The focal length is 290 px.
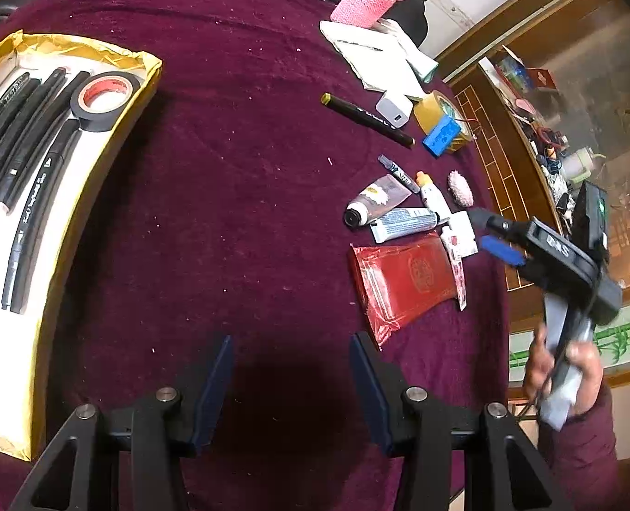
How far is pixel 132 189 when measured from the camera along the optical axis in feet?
0.537

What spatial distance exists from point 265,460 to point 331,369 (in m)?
0.085

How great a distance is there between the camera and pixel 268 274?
0.658 feet

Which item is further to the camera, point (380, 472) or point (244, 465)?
point (380, 472)

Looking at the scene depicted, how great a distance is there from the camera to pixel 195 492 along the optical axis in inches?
4.87

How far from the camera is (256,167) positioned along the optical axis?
0.730 ft

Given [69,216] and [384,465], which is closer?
[69,216]

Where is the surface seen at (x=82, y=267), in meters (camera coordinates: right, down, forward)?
(-0.143, 0.006, 0.133)

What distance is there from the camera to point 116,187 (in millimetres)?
157

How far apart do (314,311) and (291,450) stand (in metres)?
0.107

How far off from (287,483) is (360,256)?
187 mm

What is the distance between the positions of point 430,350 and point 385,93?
353 mm

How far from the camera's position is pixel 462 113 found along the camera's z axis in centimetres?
108.1

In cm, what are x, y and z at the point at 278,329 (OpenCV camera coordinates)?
(-2.5, 5.2, 19.2)

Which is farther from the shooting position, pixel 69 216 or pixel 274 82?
pixel 274 82

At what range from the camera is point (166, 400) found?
6.5 centimetres

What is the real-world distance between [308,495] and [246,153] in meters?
0.280

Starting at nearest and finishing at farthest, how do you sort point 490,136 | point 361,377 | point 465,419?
point 465,419
point 361,377
point 490,136

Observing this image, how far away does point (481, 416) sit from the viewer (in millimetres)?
66

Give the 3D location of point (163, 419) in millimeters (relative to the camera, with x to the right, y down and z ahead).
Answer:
(-40, 44, 59)

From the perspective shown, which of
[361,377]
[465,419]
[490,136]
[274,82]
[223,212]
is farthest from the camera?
[490,136]

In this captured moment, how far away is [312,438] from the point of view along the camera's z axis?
178mm

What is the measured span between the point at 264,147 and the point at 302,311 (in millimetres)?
143
